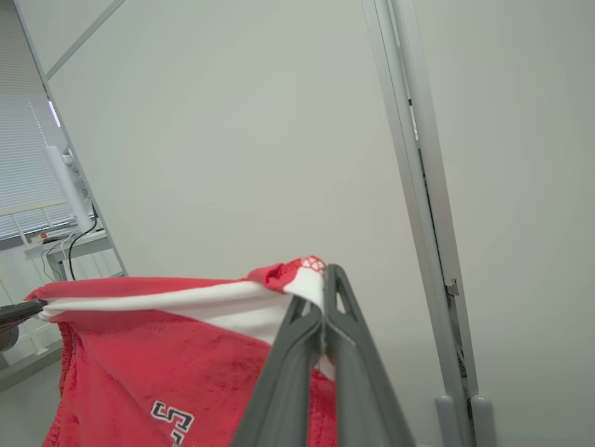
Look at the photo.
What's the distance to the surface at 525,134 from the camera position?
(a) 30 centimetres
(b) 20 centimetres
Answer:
a
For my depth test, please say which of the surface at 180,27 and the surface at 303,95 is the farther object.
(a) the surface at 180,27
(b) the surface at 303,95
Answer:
a
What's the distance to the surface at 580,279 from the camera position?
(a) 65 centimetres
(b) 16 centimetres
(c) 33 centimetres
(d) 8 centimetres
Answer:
c
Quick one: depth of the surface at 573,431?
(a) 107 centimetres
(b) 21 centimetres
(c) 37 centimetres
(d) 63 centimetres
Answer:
c
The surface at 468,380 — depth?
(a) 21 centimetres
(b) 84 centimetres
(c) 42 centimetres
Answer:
c
